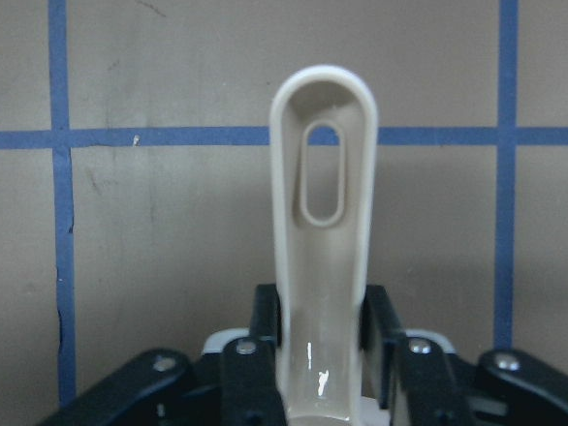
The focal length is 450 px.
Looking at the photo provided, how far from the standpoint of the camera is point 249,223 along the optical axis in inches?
9.35

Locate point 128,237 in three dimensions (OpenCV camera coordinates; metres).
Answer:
(-0.083, 0.013, 0.241)

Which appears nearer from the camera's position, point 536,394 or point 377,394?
point 536,394

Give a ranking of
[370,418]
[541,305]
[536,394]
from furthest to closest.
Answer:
[541,305]
[370,418]
[536,394]

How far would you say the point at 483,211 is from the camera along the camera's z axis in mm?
231

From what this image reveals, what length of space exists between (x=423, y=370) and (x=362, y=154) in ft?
0.278

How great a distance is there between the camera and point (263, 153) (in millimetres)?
237

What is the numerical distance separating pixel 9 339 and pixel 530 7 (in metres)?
0.329

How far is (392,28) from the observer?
0.766 feet

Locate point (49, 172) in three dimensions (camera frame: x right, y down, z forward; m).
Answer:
(-0.127, -0.022, 0.243)

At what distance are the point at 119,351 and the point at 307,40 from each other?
0.636 ft

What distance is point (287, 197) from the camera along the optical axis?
0.155 metres

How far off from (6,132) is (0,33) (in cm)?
5.4

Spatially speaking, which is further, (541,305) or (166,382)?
(541,305)

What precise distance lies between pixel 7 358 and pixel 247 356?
0.677 feet

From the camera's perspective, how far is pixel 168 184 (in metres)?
0.240

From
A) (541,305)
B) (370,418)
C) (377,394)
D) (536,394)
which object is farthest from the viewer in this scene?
(541,305)

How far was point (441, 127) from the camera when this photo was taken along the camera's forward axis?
0.232 m

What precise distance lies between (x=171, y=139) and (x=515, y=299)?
0.198 meters

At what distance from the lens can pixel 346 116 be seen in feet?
0.543

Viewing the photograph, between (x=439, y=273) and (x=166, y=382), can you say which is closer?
(x=166, y=382)

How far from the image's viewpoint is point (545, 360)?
0.752ft

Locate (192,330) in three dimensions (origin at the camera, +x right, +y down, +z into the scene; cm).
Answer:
(-4.9, 6.2, 23.9)
